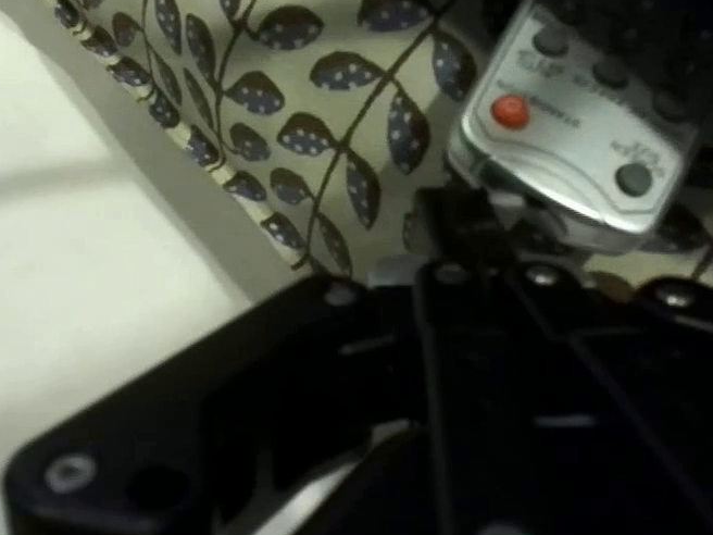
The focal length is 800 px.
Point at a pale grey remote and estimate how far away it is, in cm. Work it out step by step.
Location: (597, 89)
Endpoints: (506, 32), (696, 141)
Size in the image = √((696 − 506)² + (141 − 32)²) = 219 px
Actual size ≈ 4.8 cm
Distance = focal length × actual size / size in the image = 800 × 4.8 / 219 = 17.5 cm
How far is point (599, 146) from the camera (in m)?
0.173
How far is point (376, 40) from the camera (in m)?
0.218
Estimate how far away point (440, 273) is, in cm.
12.8
